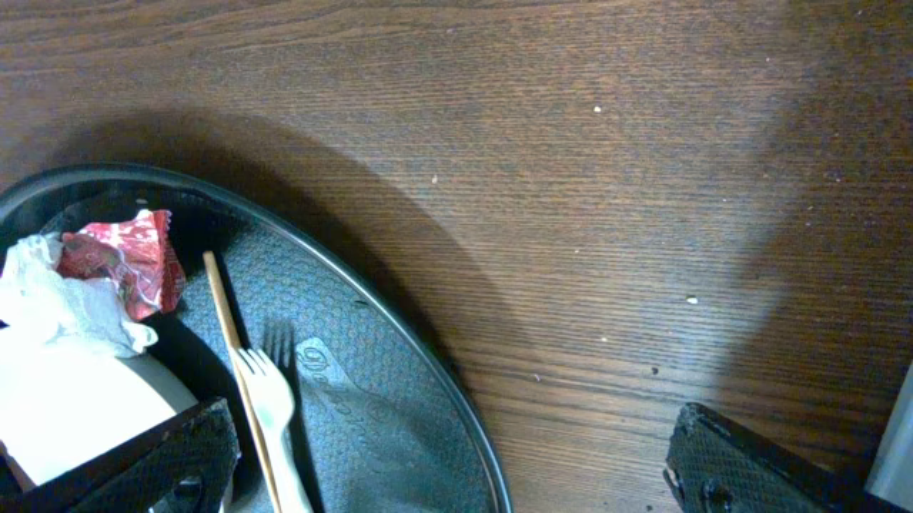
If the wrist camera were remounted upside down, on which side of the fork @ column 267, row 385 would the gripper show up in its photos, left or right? Left
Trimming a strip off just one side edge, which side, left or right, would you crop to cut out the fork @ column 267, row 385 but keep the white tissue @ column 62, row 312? Right
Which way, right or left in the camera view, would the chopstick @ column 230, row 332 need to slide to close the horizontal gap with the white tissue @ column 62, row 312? Left
